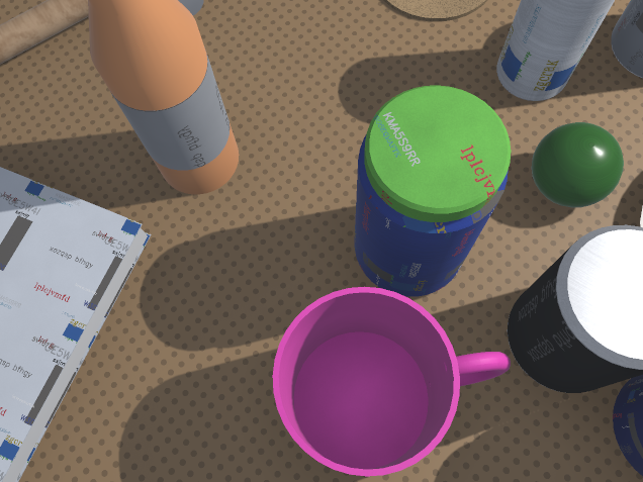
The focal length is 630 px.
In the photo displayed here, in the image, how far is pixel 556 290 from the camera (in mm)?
318

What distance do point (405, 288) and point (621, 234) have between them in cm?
13.2

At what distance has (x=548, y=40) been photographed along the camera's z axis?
40.9 centimetres

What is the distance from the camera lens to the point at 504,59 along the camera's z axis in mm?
459

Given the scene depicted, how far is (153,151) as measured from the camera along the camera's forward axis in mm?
405

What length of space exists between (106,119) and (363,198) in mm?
255

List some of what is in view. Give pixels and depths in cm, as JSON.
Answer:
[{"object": "jar", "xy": [427, 186], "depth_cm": 29.5}, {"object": "can", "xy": [610, 311], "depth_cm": 30.9}, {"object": "mug", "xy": [371, 380], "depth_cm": 40.6}, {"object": "ball", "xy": [577, 165], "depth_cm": 39.9}]

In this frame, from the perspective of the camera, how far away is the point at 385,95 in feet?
1.582

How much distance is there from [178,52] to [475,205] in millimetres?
170

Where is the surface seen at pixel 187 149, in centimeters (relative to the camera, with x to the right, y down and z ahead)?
(-8.5, -5.8, 39.7)

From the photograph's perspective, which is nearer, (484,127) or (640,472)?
(484,127)

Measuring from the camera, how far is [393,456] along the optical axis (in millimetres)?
390

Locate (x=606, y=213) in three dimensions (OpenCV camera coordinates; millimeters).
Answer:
(199, -19, 444)

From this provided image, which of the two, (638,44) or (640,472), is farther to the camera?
(638,44)

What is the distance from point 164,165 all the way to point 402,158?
18.8 cm

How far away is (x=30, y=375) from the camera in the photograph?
396mm

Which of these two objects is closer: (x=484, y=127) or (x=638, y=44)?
(x=484, y=127)

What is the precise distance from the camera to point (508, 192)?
45.2cm
